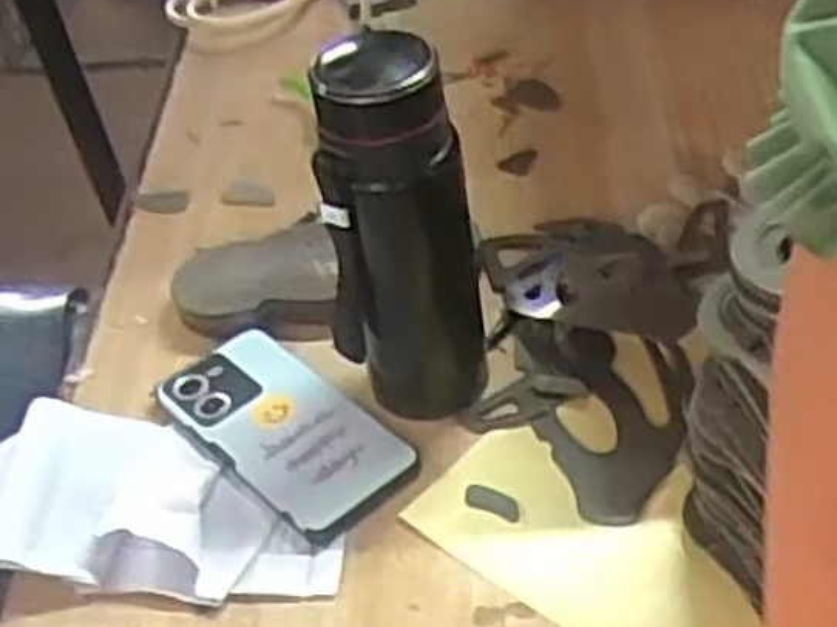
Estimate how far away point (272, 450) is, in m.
0.682
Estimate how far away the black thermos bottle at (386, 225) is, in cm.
63.6
